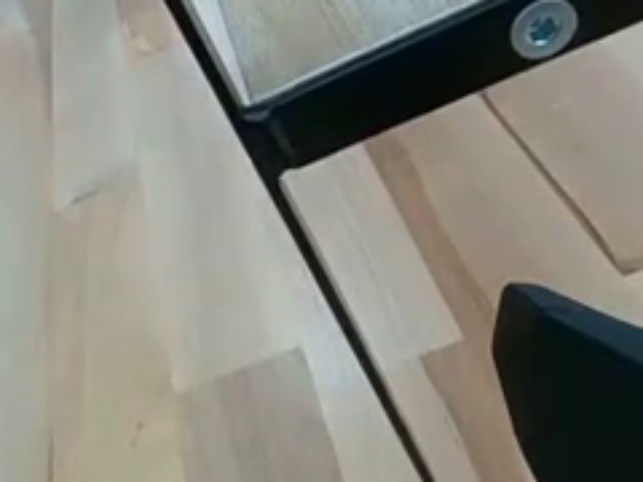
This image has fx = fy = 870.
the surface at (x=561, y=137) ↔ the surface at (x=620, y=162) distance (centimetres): 2.1
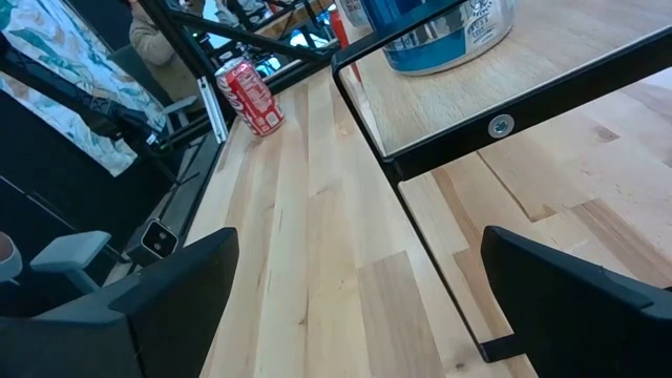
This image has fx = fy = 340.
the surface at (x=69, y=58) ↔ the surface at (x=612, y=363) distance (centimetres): 371.3
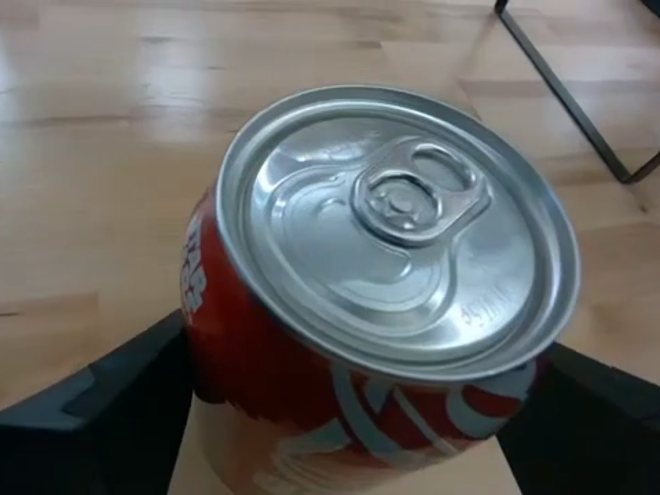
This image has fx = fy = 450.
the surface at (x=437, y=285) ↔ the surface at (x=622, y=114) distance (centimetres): 35.6
